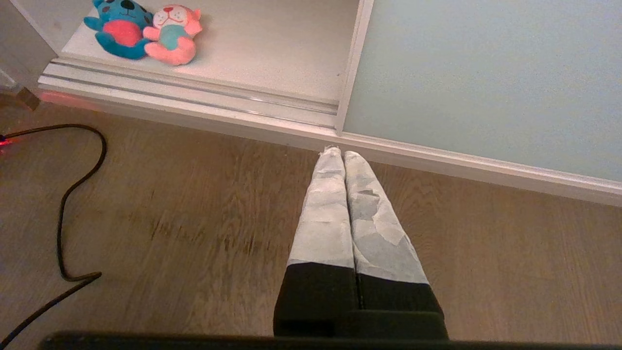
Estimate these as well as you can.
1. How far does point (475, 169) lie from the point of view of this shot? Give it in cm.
78.3 cm.
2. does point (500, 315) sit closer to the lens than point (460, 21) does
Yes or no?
No.
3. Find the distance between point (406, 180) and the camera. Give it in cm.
80.8 cm.
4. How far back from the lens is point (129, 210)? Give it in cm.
72.2 cm.
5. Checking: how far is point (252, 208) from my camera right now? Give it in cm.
74.7 cm.
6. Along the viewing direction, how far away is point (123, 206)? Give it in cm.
72.5 cm.
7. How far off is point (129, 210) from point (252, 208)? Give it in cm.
28.7 cm.
